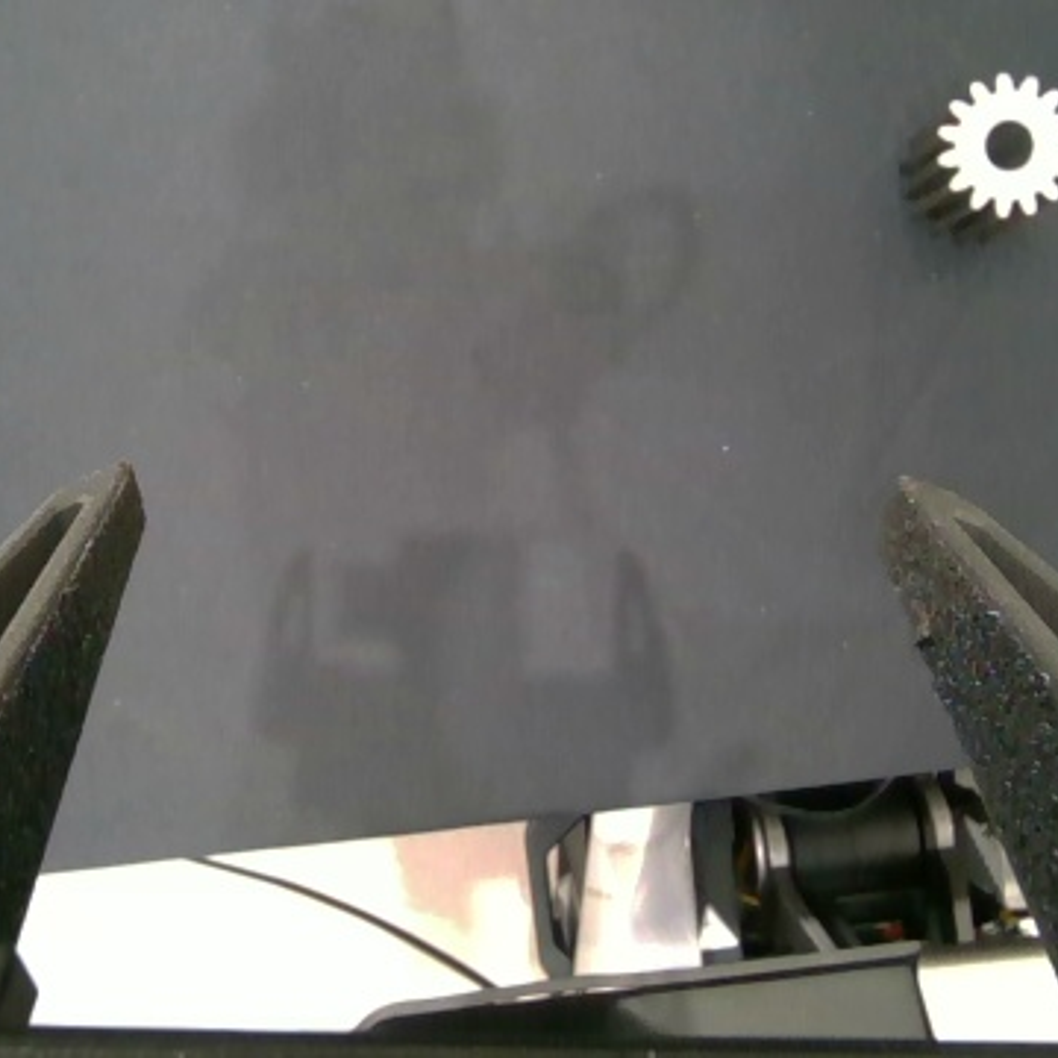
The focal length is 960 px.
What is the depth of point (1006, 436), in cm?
31.3
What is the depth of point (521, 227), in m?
0.31
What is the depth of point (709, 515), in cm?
31.4
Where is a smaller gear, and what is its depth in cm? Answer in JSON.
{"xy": [991, 163], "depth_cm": 29.8}
